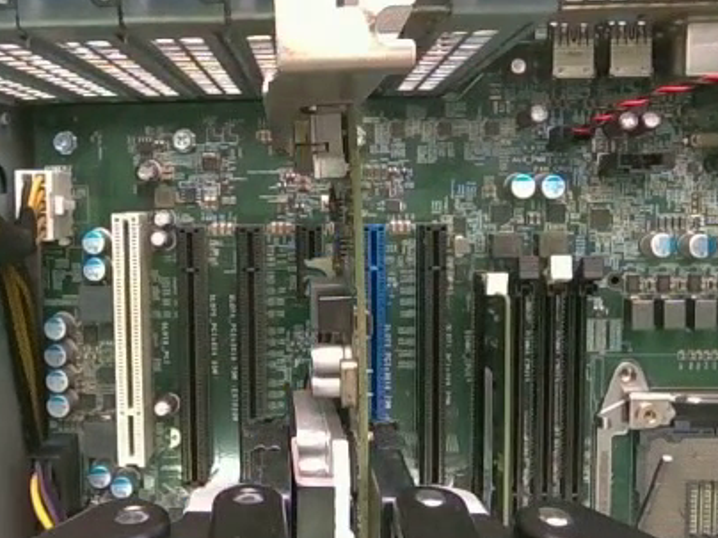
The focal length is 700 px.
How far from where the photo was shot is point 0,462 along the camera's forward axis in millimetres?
222

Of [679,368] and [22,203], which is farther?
[679,368]

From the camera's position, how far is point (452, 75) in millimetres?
200

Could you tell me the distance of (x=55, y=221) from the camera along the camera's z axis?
8.50 inches

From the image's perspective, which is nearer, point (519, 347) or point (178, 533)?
point (178, 533)

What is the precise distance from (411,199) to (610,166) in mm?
65

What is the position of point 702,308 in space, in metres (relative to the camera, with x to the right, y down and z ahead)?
(0.113, 0.013, 0.245)

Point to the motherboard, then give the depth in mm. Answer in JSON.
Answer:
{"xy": [246, 178], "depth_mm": 238}

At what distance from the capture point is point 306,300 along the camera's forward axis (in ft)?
0.795

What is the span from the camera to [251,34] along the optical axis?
139 millimetres

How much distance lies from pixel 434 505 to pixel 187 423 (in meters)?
0.153

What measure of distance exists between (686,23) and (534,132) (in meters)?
0.054

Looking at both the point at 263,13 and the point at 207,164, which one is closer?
the point at 263,13

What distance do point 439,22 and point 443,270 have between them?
11.0 cm

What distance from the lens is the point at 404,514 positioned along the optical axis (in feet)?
0.344

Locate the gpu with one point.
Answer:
[329,384]

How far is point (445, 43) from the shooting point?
0.156m

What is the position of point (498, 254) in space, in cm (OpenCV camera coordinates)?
(4.6, -0.5, 24.2)

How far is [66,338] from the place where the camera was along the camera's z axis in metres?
0.237
